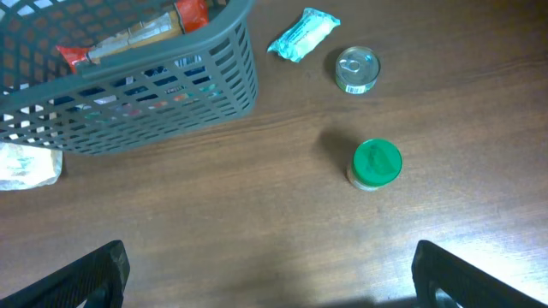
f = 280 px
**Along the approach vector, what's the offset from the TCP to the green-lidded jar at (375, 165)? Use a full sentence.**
Along the tool axis, the green-lidded jar at (375, 165) sits beyond the tool tip by 0.271 m.

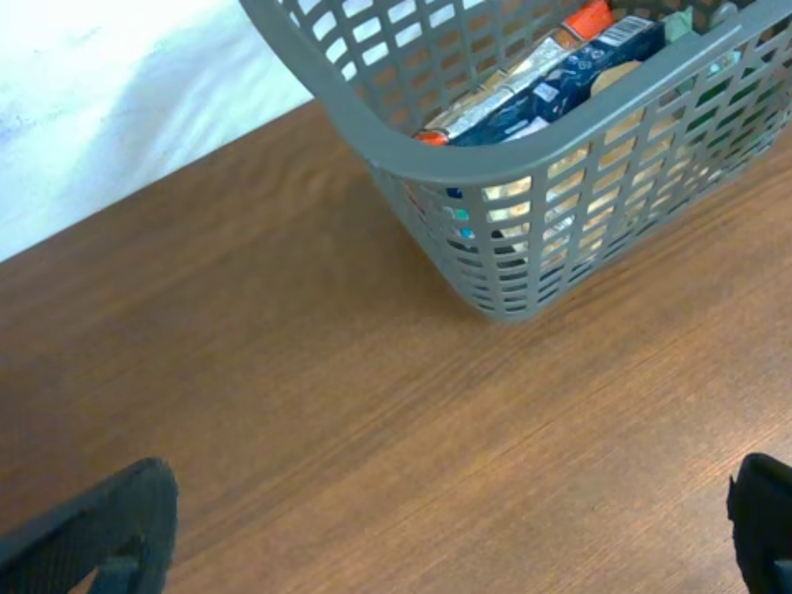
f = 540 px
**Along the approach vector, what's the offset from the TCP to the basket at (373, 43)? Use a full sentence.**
Along the tool axis, the basket at (373, 43) sits beyond the tool tip by 0.429 m.

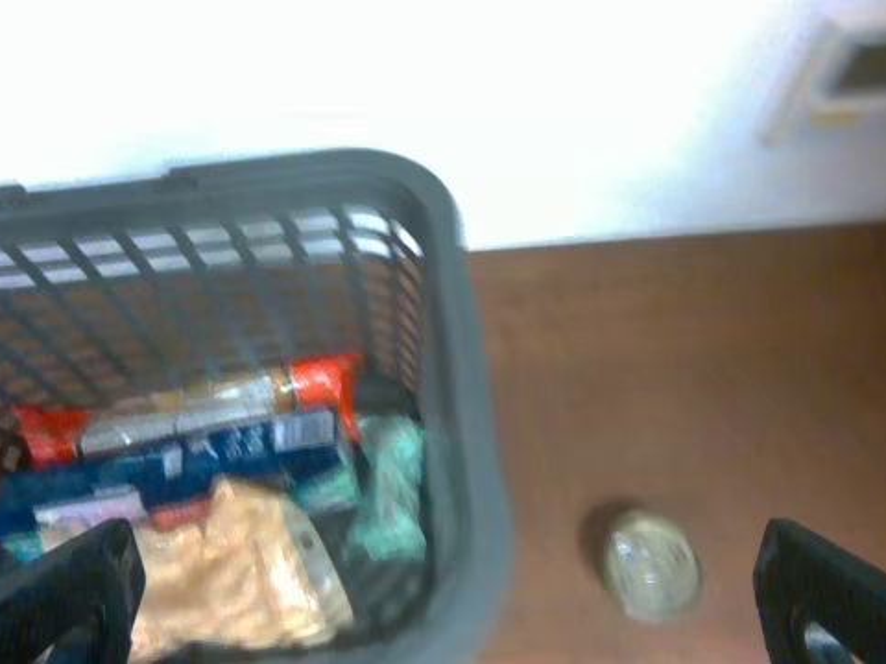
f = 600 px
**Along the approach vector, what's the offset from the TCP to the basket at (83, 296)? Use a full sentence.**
Along the tool axis, the basket at (83, 296) sits beyond the tool tip by 0.327 m.

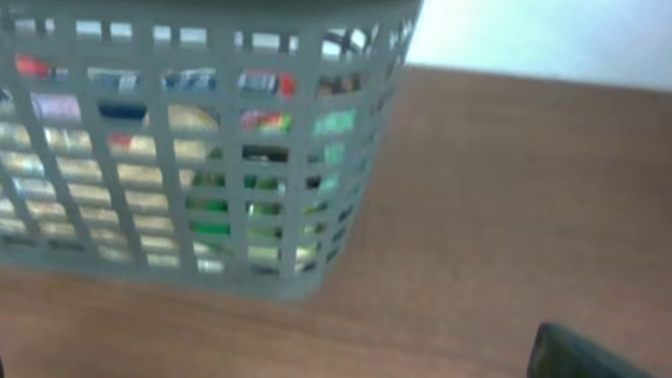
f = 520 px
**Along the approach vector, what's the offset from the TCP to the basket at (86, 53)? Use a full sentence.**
Along the tool axis, the basket at (86, 53) sits beyond the tool tip by 0.160 m.

